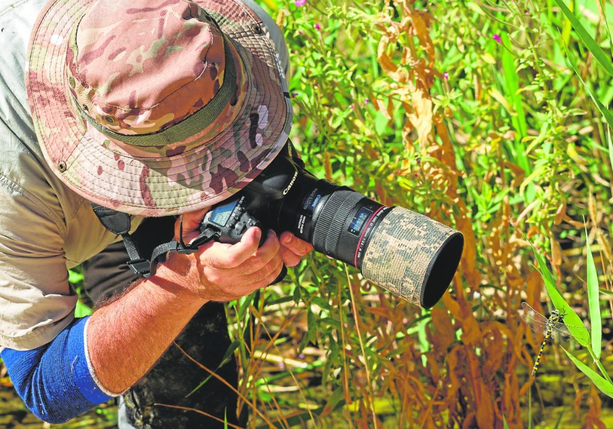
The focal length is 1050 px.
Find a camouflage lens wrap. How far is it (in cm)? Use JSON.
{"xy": [413, 256], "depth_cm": 111.7}
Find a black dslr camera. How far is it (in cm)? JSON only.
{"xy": [344, 229], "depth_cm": 116.0}
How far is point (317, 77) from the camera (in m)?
1.34
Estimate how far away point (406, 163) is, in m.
1.35
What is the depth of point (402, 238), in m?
1.13
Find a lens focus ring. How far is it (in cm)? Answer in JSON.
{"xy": [333, 220], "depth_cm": 116.6}
